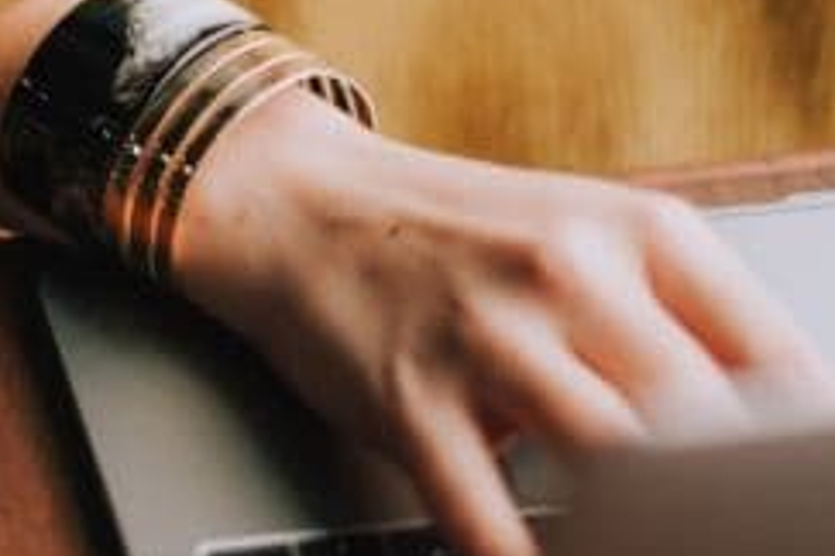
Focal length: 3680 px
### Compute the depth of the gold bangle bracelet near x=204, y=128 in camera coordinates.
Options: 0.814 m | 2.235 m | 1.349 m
0.814 m

